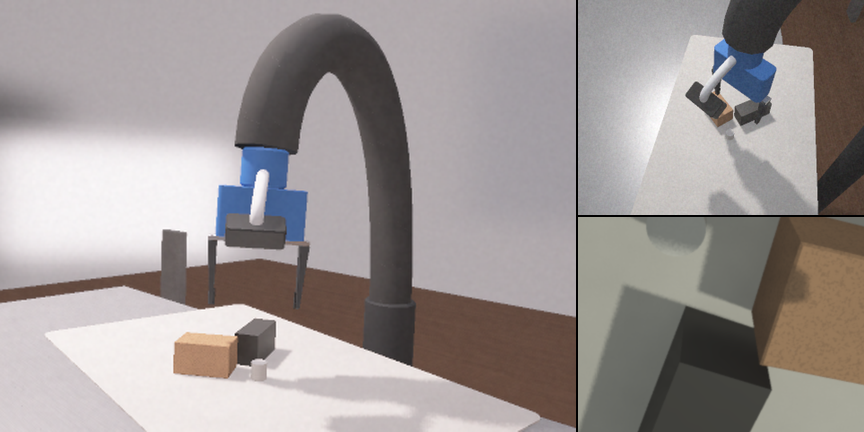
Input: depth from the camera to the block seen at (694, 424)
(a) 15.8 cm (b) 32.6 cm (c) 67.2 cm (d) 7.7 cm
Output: (a)
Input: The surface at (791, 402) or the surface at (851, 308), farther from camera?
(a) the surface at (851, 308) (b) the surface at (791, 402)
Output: (b)
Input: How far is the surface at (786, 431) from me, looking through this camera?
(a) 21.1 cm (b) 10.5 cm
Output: (a)
